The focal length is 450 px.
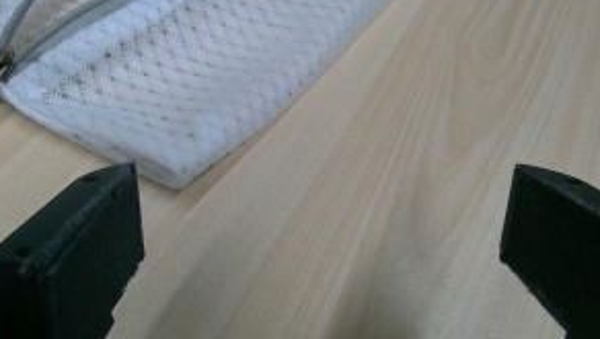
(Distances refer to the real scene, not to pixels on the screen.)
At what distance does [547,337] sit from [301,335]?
0.231 feet

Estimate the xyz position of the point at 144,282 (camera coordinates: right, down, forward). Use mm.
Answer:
(-42, 31, 120)

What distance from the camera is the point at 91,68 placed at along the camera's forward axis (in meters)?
0.15

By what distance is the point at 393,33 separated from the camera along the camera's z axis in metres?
0.18

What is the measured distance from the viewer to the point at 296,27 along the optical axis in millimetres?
172

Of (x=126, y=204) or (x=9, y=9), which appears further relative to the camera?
(x=9, y=9)

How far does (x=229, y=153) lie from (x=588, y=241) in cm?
10.0

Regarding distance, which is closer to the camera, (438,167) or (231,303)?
(231,303)

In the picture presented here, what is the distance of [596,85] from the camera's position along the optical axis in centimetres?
18.6

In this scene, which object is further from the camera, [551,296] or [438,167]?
[438,167]

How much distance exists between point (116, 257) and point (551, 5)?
221mm

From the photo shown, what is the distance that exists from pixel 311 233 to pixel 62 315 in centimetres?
8.0

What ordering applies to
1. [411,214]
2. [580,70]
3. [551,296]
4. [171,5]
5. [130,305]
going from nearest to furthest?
[551,296] → [130,305] → [411,214] → [171,5] → [580,70]

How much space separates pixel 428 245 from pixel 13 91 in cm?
14.1

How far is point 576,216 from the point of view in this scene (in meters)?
0.08

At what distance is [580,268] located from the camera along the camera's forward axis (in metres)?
0.08

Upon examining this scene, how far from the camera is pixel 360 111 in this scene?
0.16 m

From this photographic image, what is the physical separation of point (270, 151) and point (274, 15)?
0.197ft

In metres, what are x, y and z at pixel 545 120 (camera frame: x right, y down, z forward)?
(0.093, -0.019, 0.172)

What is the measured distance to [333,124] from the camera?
0.512 feet

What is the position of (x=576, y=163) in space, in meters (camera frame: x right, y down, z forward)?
(0.099, -0.002, 0.163)

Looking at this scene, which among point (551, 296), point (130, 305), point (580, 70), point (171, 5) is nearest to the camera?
point (551, 296)

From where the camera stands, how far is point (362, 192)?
144 mm
